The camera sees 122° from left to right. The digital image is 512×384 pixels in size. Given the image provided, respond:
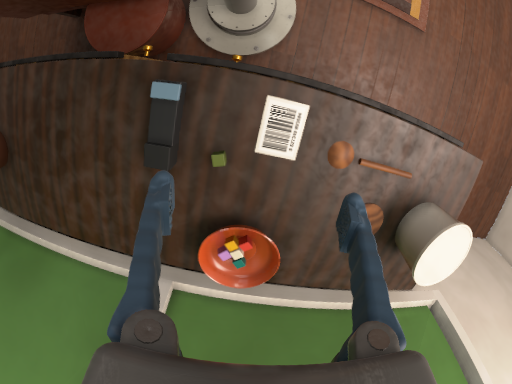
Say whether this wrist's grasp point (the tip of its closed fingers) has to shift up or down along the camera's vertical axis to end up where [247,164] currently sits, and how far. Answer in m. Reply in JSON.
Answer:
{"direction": "up", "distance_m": 0.059}

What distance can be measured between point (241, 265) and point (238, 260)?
0.054 ft

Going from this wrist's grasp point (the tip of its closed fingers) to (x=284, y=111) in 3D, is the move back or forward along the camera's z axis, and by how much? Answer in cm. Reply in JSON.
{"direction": "forward", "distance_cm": 23.8}

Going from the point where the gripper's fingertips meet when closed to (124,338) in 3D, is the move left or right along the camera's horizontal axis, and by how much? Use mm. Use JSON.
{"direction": "left", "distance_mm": 42}

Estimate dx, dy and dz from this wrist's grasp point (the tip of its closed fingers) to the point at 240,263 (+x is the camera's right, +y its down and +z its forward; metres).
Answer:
(-0.038, 0.158, 0.357)

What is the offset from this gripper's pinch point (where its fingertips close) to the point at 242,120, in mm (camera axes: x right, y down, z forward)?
(-27, -137, 248)

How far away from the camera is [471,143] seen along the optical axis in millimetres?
1264

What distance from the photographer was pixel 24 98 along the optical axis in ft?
1.215

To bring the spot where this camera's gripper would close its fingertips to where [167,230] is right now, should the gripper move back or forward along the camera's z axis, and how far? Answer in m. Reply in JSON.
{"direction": "back", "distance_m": 0.035}

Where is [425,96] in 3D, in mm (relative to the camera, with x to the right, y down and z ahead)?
(1057, -596, 1150)

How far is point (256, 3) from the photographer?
2.785 ft

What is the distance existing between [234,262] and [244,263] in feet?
0.077

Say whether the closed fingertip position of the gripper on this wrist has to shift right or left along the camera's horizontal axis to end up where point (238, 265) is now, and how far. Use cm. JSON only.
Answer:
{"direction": "left", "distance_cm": 4.3}

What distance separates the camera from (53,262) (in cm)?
57.8

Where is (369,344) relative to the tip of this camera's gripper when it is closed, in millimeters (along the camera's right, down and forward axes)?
(36, 45, -114)

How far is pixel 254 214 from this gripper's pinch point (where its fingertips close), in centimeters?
33.8

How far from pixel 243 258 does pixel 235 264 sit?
2.4 centimetres

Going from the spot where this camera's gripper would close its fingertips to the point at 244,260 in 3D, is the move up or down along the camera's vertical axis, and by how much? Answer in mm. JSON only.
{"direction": "down", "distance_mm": 154}

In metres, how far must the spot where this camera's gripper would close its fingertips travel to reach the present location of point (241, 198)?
0.320

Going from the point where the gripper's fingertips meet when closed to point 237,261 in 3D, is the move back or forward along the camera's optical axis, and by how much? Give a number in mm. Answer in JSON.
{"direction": "forward", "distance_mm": 354}
